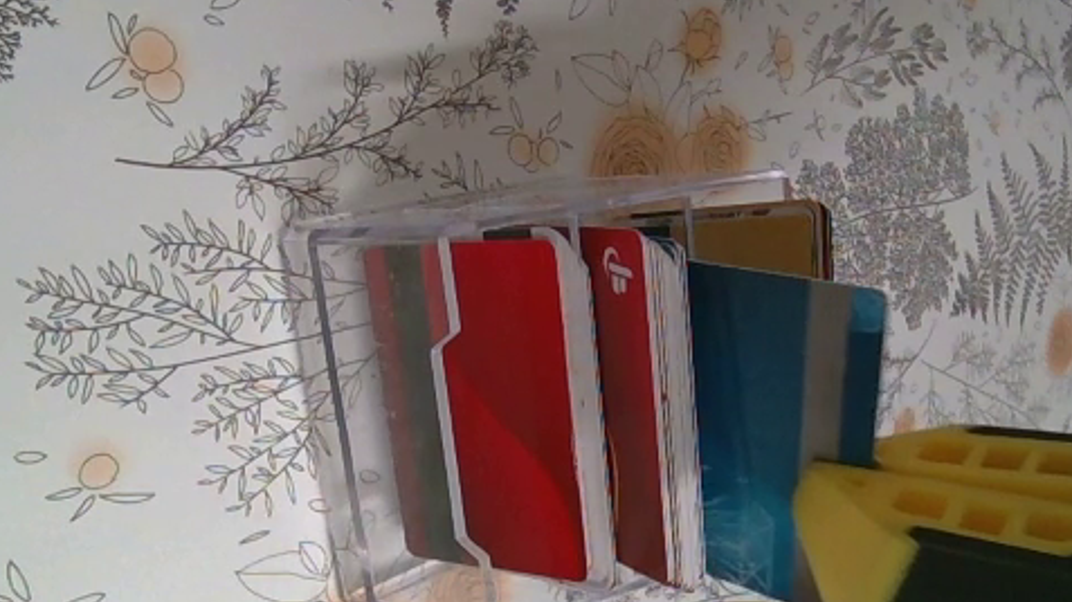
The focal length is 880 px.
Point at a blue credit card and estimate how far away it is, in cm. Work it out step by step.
Pixel: (783, 344)
Opposite edges: (699, 430), (872, 444)
Size in pixels = √((872 - 699)² + (444 - 430)²) = 174 px
True size ≈ 3.9 cm
Distance from the camera = focal length · true size / size in pixels = 880 · 3.9 / 174 = 19.7 cm
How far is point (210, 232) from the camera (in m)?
0.205
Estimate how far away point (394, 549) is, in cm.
24.6
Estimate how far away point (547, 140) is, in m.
0.263
